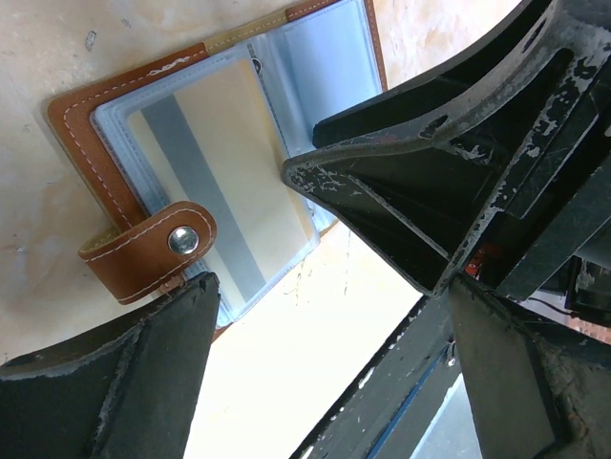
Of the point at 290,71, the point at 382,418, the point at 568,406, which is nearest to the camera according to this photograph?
the point at 568,406

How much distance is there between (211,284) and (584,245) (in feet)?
0.394

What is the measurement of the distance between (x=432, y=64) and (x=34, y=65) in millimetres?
230

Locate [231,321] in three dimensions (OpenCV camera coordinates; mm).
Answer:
(-31, 39, 177)

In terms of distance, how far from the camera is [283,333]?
0.211 meters

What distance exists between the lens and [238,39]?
16.1 cm

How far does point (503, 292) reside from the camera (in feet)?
0.445

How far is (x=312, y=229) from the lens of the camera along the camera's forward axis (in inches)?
7.91

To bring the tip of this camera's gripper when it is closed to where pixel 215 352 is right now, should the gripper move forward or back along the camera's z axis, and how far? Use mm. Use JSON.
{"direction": "forward", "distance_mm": 34}

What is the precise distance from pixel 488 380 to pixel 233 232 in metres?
0.105

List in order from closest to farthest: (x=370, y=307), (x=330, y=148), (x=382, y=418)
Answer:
1. (x=330, y=148)
2. (x=370, y=307)
3. (x=382, y=418)

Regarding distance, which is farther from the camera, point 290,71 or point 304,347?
point 304,347

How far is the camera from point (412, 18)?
246mm

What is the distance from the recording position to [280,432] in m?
0.223

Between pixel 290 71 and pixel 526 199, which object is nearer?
pixel 526 199

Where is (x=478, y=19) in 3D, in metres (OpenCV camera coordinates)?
(0.134, -0.162, 0.308)

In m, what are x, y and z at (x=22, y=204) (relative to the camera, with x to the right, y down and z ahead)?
(-0.082, -0.007, 0.124)

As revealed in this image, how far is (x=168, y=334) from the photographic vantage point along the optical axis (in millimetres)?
107

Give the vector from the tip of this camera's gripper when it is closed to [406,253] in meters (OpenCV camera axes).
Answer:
(0.029, -0.010, 0.006)

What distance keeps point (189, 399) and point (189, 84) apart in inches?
4.06

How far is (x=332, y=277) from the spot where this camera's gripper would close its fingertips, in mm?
84

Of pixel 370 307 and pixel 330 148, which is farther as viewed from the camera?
pixel 370 307

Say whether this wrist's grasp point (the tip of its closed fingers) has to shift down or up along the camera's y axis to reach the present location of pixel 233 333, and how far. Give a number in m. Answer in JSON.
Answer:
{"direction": "down", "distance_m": 0.027}

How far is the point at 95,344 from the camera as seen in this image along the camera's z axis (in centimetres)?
8.6

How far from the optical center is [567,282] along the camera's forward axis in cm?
34.7
